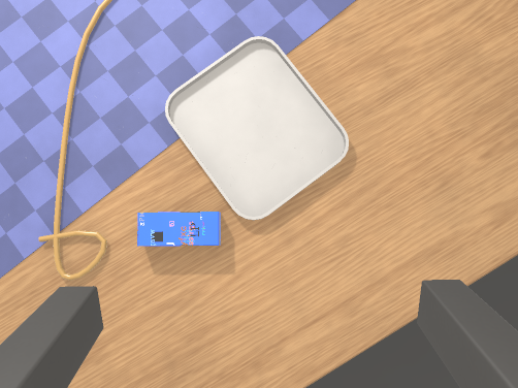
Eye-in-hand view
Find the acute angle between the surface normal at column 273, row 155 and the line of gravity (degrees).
0°
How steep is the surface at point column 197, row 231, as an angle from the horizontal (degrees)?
0°
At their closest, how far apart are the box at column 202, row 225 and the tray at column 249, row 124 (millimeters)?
13 mm
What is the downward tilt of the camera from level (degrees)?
84°
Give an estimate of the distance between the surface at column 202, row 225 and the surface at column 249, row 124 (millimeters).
124 mm
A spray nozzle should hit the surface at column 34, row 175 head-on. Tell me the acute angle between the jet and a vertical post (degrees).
0°
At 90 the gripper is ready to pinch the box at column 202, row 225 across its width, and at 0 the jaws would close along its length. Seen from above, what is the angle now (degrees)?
0°
